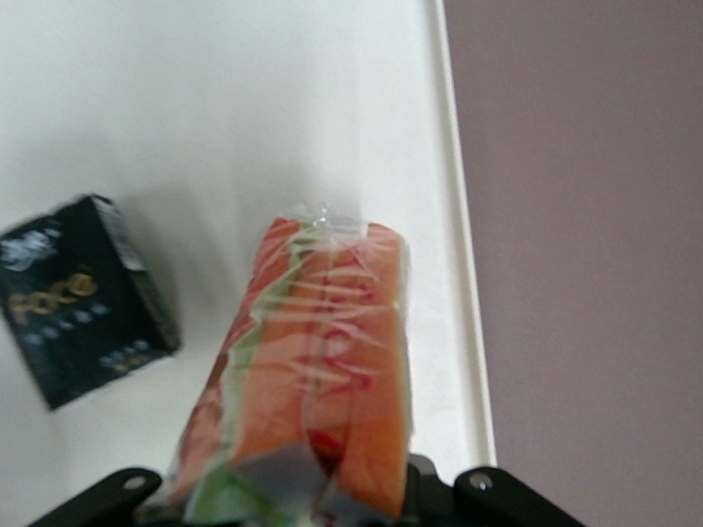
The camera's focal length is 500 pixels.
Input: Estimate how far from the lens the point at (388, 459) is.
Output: 3.3 in
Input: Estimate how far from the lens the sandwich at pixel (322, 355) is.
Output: 4.1 in
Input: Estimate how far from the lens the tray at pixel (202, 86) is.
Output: 9.2 in
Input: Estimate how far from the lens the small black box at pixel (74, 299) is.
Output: 7.9 in
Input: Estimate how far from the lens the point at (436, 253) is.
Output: 9.6 in
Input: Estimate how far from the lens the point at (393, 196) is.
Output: 9.5 in
